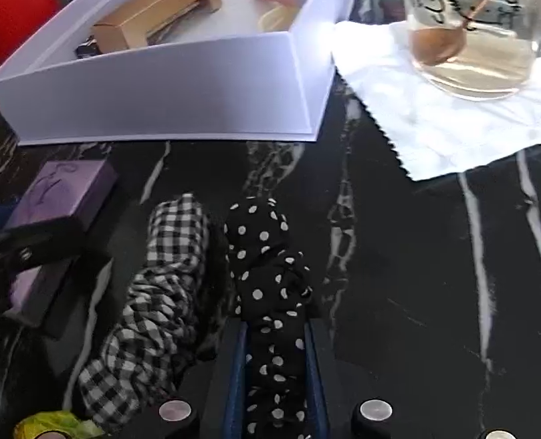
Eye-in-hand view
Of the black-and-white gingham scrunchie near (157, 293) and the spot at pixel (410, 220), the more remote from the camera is the spot at pixel (410, 220).
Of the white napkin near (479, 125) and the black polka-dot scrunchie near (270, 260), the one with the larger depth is the white napkin.
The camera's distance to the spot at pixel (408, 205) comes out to 6 inches.
